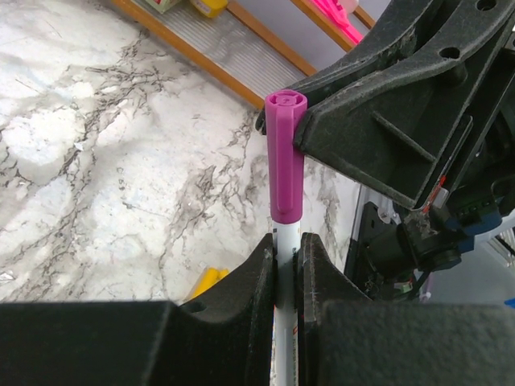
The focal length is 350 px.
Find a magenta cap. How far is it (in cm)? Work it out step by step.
Location: (286, 102)
Edge pixels: (286, 90), (286, 223)
Size in the image = 223 - 90 = 133 px
Real size ≈ 4.3 cm
Depth = focal length · real size / size in the image = 350 · 4.3 / 133 = 11.3 cm
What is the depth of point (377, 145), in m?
0.136
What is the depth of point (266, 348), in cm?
10.7
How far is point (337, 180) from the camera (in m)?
0.538
